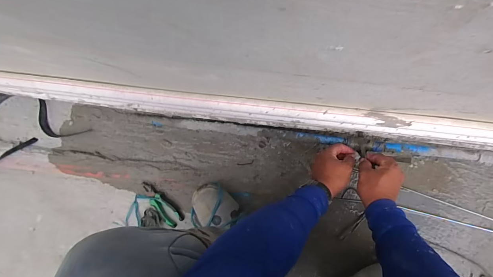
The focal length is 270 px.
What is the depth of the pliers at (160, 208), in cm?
77.9
